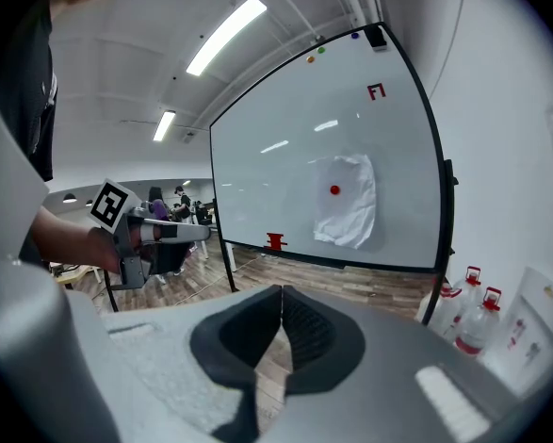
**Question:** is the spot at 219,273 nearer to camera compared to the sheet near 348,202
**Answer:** no

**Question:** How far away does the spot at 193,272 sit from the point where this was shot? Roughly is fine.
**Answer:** 8 ft

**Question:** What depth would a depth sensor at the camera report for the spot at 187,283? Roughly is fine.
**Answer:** 7 ft

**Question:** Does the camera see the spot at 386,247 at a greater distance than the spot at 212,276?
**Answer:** no

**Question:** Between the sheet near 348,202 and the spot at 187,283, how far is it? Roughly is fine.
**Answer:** 8 ft

